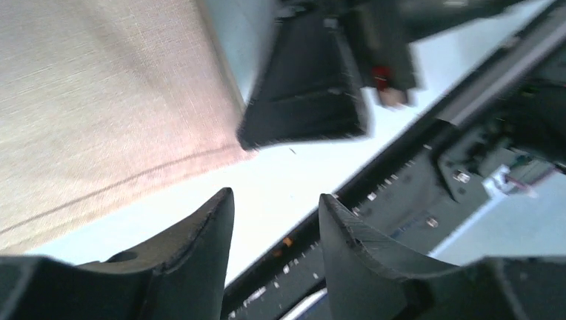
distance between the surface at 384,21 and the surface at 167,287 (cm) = 11.6
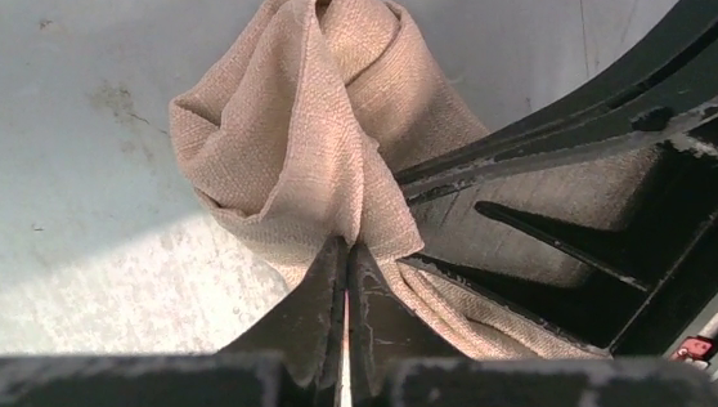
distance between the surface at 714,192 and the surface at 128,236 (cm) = 15.2
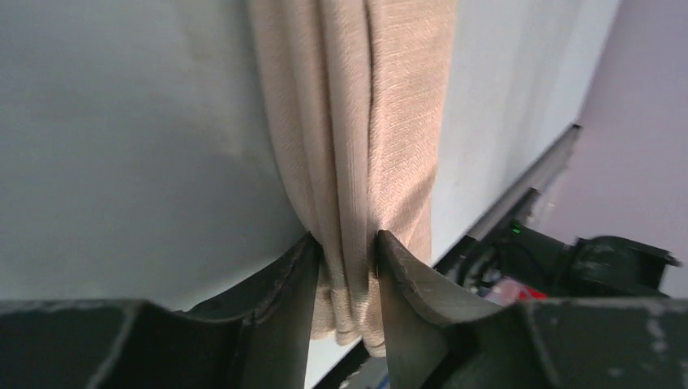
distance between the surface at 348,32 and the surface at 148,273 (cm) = 9.3
